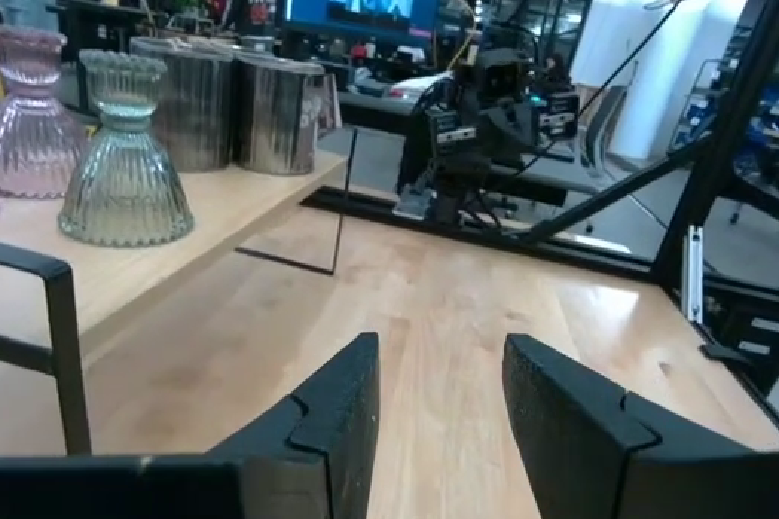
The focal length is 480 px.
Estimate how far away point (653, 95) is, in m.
3.470
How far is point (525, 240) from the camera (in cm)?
77.4
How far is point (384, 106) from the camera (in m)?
1.077
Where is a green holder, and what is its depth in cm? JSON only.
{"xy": [122, 155], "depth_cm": 25.1}
